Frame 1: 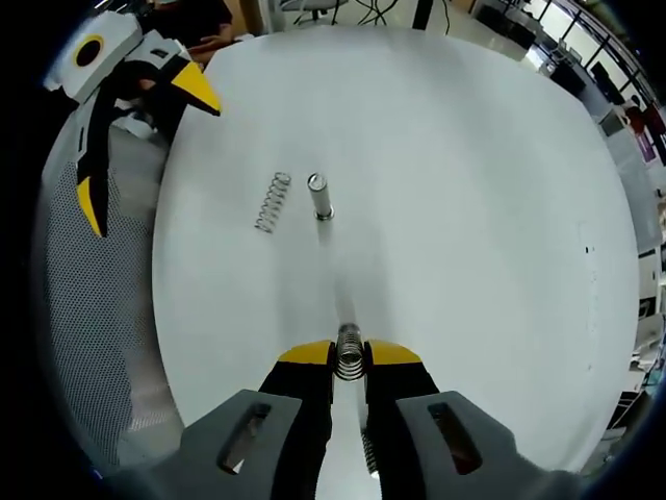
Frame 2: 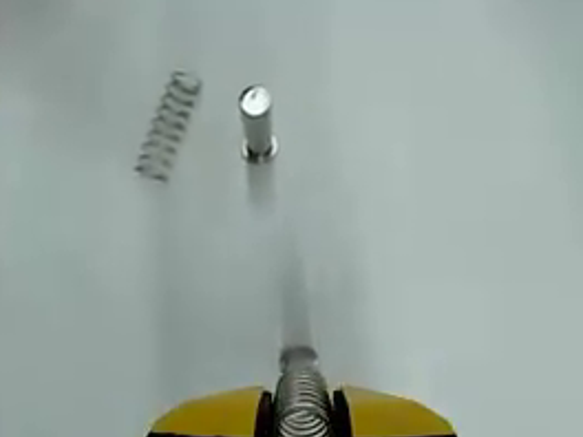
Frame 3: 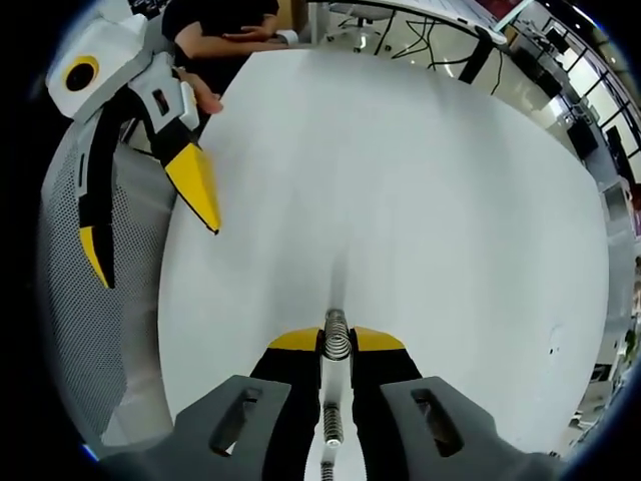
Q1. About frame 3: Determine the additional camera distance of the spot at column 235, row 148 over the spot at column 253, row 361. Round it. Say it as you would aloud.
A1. two inches

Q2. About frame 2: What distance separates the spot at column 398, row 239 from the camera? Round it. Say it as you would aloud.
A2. eight inches

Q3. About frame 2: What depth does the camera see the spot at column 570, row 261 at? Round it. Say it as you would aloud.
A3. nine inches

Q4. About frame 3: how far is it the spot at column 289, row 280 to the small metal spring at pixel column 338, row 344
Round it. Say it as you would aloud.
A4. four inches

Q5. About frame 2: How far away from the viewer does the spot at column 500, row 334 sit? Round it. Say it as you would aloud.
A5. eight inches

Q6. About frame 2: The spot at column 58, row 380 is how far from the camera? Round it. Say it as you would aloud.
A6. eight inches

